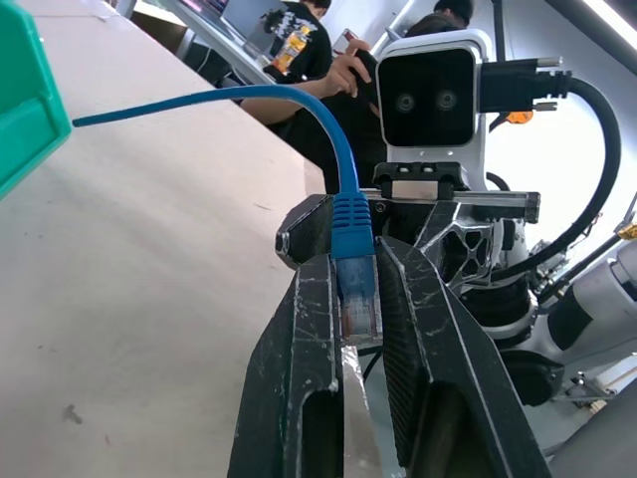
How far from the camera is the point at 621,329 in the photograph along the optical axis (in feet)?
0.842

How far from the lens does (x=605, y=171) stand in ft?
0.503

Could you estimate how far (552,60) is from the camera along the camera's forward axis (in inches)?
5.88

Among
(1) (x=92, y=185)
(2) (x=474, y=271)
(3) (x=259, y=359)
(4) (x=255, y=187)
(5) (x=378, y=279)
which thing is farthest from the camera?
(4) (x=255, y=187)

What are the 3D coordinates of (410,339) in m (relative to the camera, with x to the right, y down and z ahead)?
(0.015, 0.016, 0.065)

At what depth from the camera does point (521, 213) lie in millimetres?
149

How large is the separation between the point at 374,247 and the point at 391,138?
0.105 meters

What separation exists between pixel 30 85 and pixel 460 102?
0.723 ft

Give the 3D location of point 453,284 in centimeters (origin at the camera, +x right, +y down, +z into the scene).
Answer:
(5.2, 1.7, 15.1)

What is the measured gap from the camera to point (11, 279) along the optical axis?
174 millimetres

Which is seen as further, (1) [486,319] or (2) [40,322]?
(1) [486,319]

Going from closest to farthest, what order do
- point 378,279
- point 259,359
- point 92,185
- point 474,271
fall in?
1. point 259,359
2. point 378,279
3. point 474,271
4. point 92,185

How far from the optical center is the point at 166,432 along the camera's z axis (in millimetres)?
168

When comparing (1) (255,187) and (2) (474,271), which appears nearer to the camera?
(2) (474,271)

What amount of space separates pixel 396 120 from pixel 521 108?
52mm

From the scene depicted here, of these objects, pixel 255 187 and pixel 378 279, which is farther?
pixel 255 187

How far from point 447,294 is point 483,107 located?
0.118 metres

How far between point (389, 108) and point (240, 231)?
20.3cm

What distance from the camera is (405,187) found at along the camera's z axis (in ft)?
0.549

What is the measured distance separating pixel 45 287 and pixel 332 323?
0.174 meters

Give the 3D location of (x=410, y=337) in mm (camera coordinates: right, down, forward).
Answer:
(15, 16, 65)

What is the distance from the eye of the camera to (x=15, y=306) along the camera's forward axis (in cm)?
16.6

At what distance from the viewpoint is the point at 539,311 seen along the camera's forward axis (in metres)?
0.302
